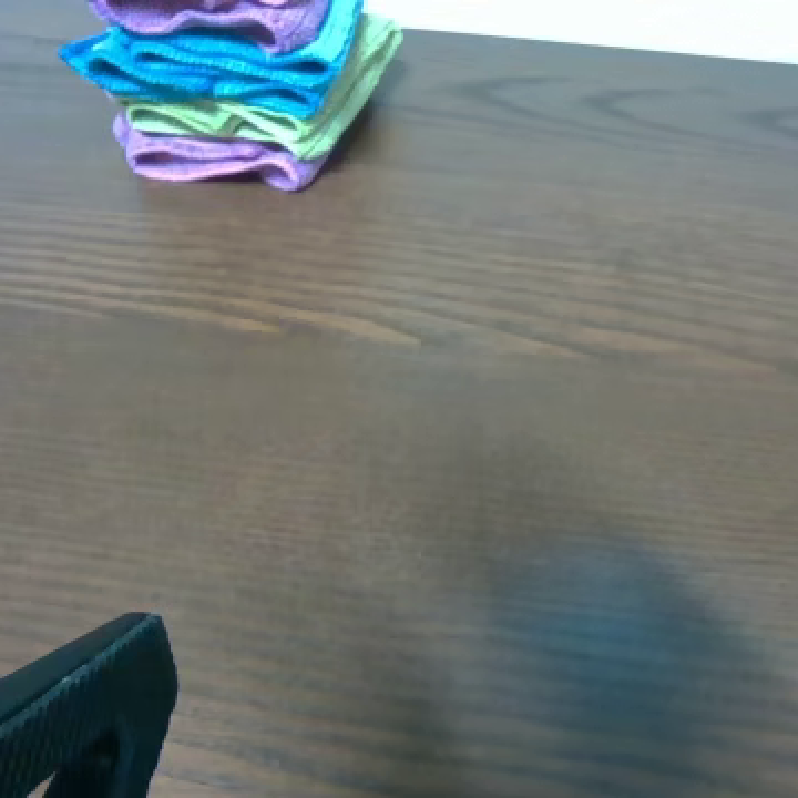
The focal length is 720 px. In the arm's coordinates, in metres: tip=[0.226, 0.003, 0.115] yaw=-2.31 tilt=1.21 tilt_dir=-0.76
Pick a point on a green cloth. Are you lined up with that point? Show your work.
Green cloth: pixel (198, 118)
Where the gripper would land if lowered vertically: below the image
Gap right in the image ≈ -0.146 m
Gap up in the image ≈ 0.308 m
Image right, in the arm's axes = (cos(yaw), sin(yaw)) = (cos(-2.31), sin(-2.31)) = (-0.674, -0.739)
Image up, in the arm's axes = (-sin(yaw), cos(yaw)) = (0.739, -0.674)
Move = gap right × image right + gap up × image up = -0.146 × (-0.674, -0.739) + 0.308 × (0.739, -0.674) = (0.326, -0.100) m
Target = tip + move = (0.226, 0.003) + (0.326, -0.100) = (0.552, -0.097) m
Length of the move = √(0.326² + (-0.100)²) = 0.341 m
Lined up (within 0.02 m)? 0.341 ≥ 0.02, so no
